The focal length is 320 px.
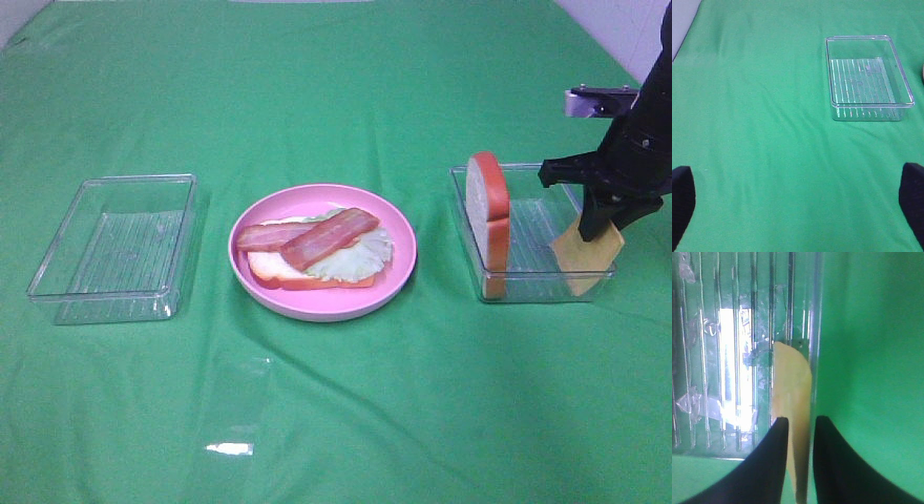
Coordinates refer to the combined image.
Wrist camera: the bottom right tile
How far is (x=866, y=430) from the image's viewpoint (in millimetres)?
221

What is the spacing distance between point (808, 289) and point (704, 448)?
0.139 meters

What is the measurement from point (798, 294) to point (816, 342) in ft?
0.108

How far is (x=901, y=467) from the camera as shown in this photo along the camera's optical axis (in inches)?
9.00

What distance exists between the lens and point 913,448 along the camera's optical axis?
0.224 metres

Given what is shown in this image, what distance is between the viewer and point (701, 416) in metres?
0.231

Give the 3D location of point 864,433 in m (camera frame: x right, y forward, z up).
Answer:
(0.047, 0.222, -0.038)

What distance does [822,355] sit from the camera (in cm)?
21.0

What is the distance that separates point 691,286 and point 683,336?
3.3 cm

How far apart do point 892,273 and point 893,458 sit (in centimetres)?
12.6

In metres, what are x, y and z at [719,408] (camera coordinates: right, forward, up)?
(-0.056, 0.227, -0.022)

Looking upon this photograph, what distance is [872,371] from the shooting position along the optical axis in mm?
211

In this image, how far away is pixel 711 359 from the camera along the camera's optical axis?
0.217 meters

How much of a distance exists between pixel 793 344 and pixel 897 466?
0.116 m

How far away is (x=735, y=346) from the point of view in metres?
0.213

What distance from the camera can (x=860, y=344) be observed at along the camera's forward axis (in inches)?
8.13

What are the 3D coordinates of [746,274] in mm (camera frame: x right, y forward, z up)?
(-32, 198, 64)

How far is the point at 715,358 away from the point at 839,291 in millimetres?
93
